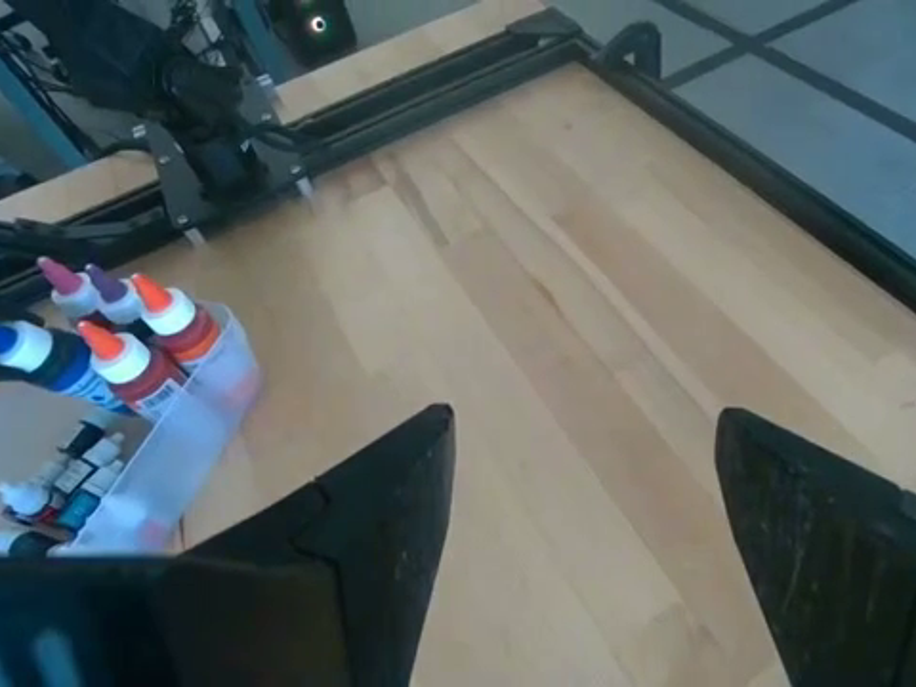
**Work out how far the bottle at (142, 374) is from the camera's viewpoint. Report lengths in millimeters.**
362 mm

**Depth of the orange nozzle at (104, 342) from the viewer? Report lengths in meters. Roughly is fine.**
0.35 m

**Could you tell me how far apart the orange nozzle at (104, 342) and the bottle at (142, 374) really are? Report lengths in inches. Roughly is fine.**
1 in

